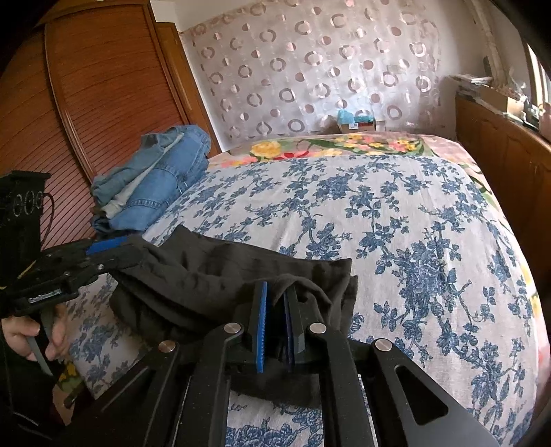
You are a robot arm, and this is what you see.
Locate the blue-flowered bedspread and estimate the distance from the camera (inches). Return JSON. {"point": [396, 213], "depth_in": 9.0}
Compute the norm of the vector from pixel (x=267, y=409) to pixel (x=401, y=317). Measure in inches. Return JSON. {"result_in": 4.9}
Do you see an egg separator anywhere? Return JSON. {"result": false}
